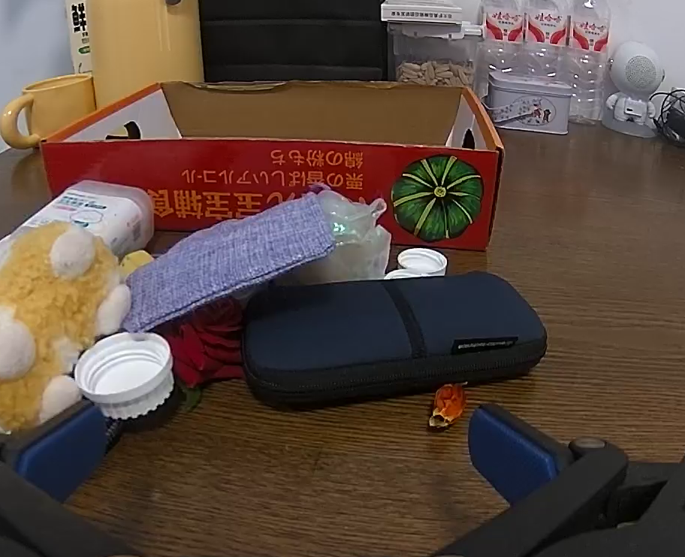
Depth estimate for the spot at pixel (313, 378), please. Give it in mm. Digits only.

225

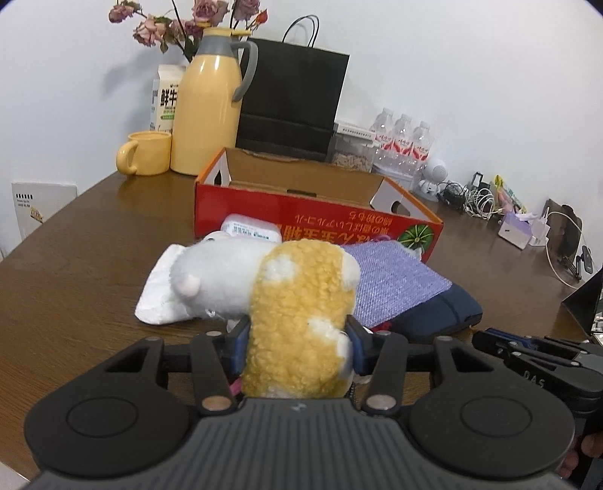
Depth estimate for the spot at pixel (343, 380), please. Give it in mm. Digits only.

113

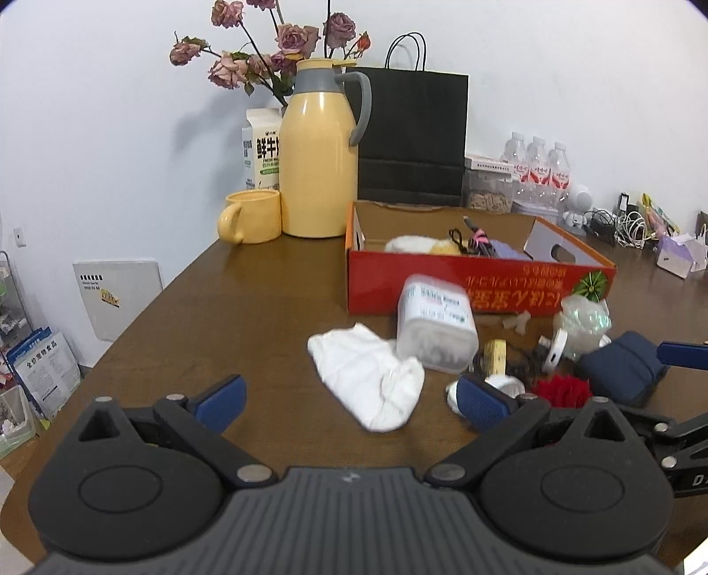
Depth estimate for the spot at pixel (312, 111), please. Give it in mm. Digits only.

467

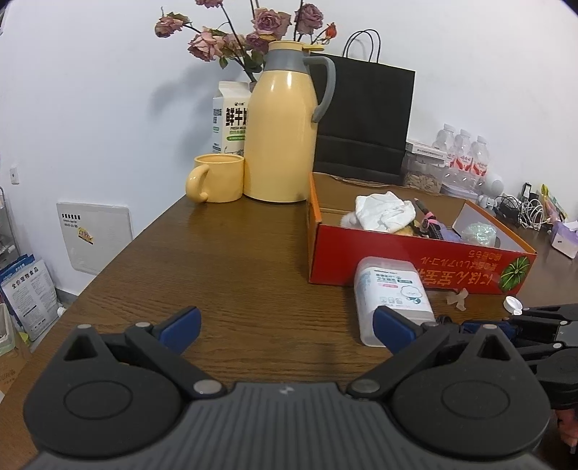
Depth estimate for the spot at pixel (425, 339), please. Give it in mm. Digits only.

82

